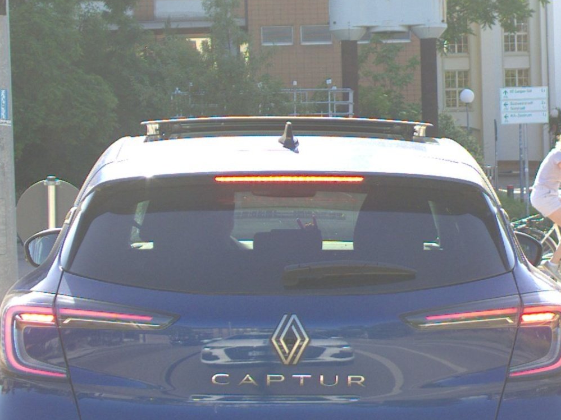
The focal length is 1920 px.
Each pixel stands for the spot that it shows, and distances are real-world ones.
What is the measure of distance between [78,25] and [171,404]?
48858 mm

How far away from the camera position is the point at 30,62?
173 ft

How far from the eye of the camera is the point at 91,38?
53.2 m

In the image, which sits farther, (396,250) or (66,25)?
(66,25)

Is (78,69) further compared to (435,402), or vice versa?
(78,69)

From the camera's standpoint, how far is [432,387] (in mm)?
4890

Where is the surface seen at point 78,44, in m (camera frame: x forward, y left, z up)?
(52.94, 5.54, 4.52)

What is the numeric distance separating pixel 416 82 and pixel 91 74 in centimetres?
1564

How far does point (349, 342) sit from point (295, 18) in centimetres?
7500

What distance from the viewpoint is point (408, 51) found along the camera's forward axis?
68.4 m

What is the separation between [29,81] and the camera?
6162 cm

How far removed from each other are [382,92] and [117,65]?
887cm

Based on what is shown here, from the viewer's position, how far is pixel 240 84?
4118cm

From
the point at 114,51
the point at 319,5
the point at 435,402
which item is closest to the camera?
the point at 435,402

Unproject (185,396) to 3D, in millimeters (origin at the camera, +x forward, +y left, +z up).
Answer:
(4906, 241, -470)

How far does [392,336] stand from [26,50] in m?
48.6

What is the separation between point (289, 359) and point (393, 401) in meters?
0.31

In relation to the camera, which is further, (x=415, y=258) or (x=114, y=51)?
(x=114, y=51)

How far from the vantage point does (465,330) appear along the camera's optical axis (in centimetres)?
492

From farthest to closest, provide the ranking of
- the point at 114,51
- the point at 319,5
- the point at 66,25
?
the point at 319,5, the point at 114,51, the point at 66,25

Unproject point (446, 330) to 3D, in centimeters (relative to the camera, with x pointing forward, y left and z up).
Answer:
(492, -42, -31)

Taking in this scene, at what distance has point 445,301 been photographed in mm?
4906

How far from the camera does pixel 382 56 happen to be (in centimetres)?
6713
